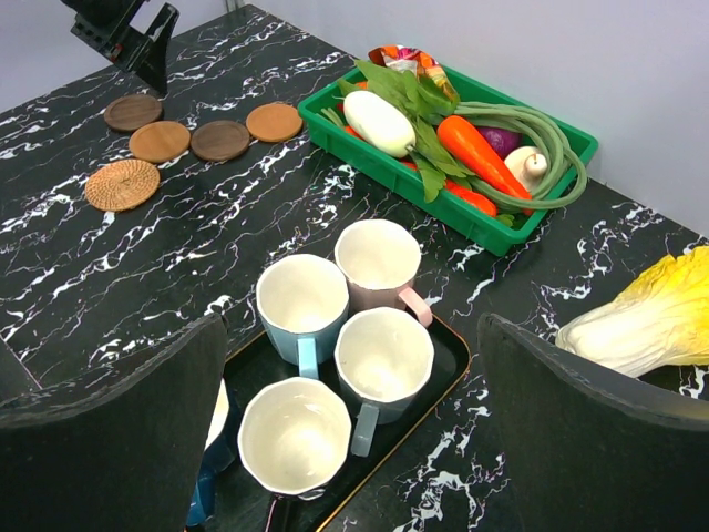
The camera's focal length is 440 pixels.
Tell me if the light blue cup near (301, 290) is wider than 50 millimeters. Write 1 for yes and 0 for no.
1

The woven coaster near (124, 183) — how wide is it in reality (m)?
0.102 meters.

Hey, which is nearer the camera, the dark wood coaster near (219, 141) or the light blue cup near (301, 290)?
The light blue cup.

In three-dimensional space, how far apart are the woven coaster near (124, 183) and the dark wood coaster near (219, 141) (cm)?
15.0 centimeters.

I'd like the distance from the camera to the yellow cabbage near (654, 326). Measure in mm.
429 millimeters.

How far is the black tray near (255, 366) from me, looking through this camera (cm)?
46.2 centimeters.

